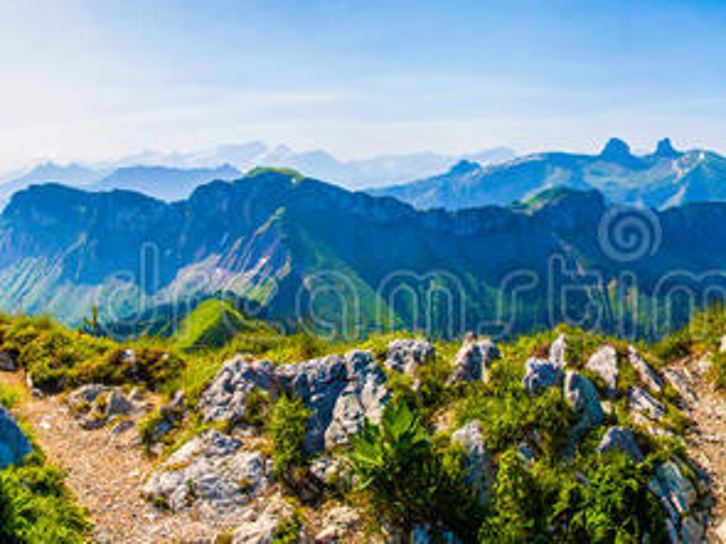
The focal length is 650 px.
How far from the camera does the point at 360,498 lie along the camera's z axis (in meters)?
12.8

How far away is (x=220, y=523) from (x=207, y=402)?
4.58 meters

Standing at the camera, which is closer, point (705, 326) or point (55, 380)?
point (705, 326)

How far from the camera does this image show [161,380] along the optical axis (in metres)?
20.7

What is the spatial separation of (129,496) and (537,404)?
28.5ft

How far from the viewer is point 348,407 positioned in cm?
1574

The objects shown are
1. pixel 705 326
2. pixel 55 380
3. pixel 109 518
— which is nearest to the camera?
pixel 109 518

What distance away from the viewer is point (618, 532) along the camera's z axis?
405 inches

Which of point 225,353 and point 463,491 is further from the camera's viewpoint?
point 225,353

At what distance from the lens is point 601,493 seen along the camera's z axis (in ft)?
35.2

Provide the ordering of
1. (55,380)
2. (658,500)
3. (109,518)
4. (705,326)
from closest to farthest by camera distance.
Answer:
1. (658,500)
2. (109,518)
3. (705,326)
4. (55,380)

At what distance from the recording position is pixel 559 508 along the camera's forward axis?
10878 mm

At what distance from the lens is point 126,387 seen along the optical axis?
20471 mm

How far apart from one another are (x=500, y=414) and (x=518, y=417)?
409 mm

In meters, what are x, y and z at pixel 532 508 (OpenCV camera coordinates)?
(3.12, 4.16, 11.12)

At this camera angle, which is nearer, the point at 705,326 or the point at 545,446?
the point at 545,446

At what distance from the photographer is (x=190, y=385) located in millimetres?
18742

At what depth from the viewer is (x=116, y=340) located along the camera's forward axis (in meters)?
25.7

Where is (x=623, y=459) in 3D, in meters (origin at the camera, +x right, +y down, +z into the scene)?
(4.91, 3.44, 11.32)

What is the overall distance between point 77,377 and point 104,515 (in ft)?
26.6

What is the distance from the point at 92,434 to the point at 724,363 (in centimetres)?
1589

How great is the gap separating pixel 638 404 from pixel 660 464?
211 cm

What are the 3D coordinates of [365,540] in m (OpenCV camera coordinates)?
(0.22, 4.82, 11.89)
